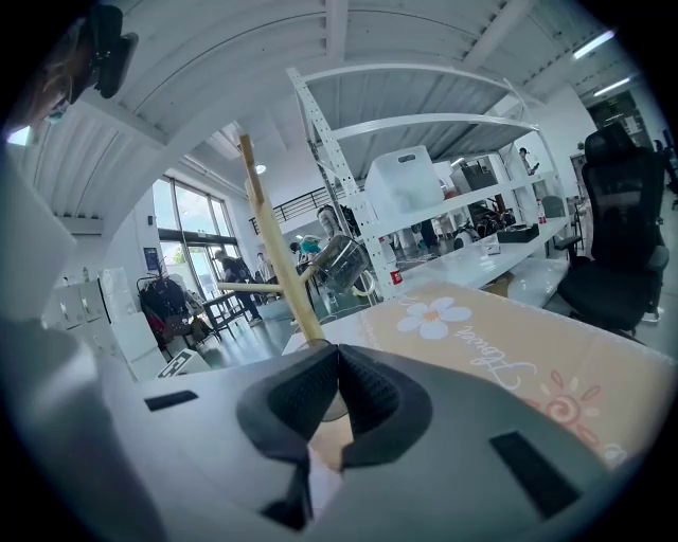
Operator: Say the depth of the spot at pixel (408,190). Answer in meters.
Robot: 0.551 m.
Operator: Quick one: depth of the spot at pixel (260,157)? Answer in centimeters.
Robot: 429.7 cm.
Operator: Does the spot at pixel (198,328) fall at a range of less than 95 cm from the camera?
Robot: No.
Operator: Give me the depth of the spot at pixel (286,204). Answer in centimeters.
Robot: 583.6 cm.
